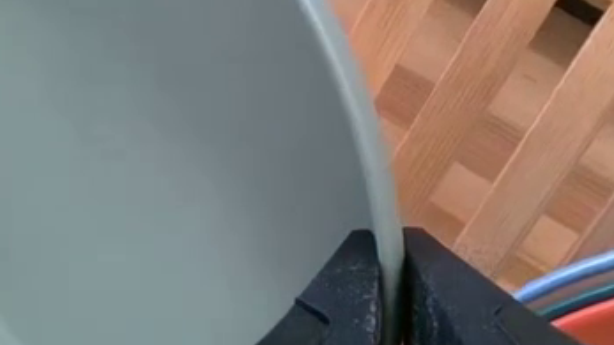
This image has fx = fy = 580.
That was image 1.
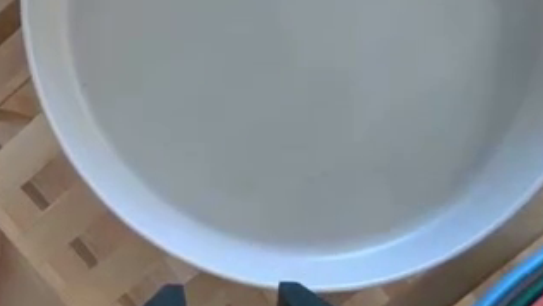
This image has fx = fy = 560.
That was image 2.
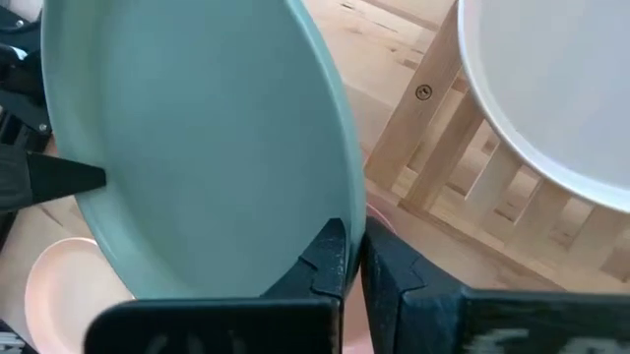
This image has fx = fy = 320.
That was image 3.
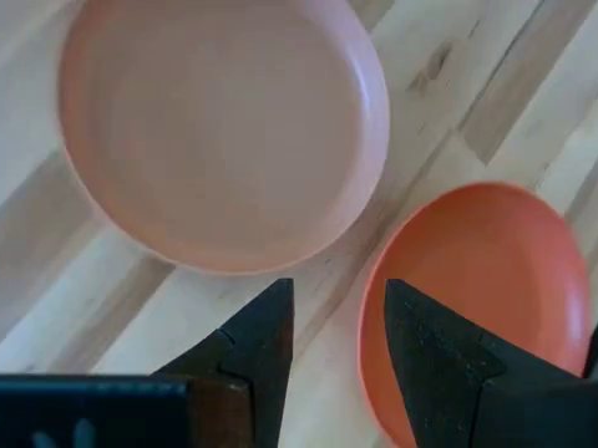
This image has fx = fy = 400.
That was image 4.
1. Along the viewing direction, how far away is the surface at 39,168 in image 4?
Roughly 21.2cm from the viewpoint.
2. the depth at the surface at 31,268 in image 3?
Maybe 44.2cm.
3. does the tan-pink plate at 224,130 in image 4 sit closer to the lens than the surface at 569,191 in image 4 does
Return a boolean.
True
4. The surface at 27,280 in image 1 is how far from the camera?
About 17.8cm from the camera.
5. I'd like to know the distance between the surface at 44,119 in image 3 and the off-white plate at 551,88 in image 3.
56.3cm
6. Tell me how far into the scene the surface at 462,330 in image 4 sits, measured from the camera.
Maybe 7.5cm.
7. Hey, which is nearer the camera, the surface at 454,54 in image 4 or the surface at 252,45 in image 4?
Should be the surface at 252,45 in image 4.
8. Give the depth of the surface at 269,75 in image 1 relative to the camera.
The depth is 11.6cm.
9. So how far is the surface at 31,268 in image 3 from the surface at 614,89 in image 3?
64.2cm or so.
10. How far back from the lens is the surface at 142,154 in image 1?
Depth: 14.8cm.
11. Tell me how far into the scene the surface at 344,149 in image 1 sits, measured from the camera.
I'd say 10.8cm.
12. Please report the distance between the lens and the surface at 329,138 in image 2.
I'd estimate 20.6cm.
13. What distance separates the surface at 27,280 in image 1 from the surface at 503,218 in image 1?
Somewhere around 14.1cm.
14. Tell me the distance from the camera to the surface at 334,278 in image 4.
That's 26.7cm.
